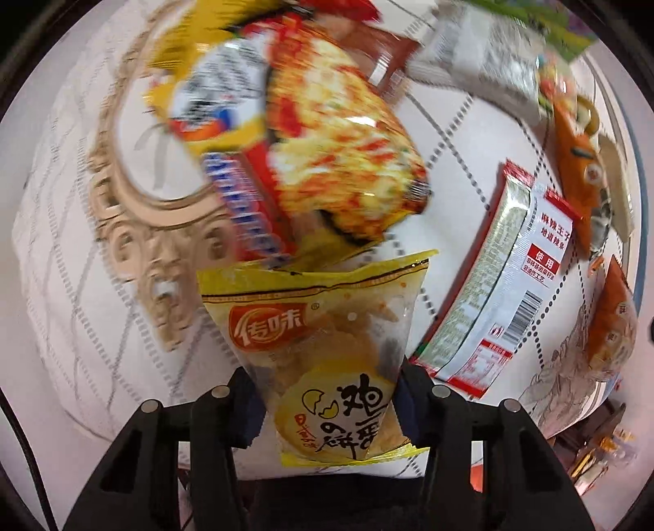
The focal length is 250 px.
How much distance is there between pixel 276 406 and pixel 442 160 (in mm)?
123

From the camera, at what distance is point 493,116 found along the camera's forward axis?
93 mm

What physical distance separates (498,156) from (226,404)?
0.525ft

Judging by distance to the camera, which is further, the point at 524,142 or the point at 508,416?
the point at 524,142

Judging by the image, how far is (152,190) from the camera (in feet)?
0.291

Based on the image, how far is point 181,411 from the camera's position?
0.212 feet

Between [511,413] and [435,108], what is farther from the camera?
[435,108]

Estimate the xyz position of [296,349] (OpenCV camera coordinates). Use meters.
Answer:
(-0.010, 0.023, 0.076)

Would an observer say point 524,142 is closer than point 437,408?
No

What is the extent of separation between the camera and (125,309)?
9.6 cm

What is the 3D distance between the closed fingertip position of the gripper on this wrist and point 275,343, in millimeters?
59

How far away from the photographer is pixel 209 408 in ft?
0.212

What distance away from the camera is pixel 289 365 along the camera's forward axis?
0.077 m

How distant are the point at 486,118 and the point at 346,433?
162 millimetres

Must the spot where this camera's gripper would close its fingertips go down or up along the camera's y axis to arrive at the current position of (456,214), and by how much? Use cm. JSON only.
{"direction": "up", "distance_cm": 6.3}

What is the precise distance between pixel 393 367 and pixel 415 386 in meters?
0.011

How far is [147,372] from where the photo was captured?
10.0cm

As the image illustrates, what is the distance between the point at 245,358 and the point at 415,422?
58mm

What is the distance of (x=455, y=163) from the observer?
99 mm

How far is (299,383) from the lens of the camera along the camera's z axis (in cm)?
7.7

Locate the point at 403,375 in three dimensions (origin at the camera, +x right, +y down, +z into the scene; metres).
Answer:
(0.027, 0.036, 0.085)

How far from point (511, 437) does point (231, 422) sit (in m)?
0.086

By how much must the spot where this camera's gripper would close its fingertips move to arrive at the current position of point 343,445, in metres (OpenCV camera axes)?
(0.006, 0.033, -0.046)

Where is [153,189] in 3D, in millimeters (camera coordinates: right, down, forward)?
(-79, -39, 88)

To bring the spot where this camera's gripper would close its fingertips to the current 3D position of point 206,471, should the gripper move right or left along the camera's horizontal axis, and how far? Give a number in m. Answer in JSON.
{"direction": "left", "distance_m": 0.030}
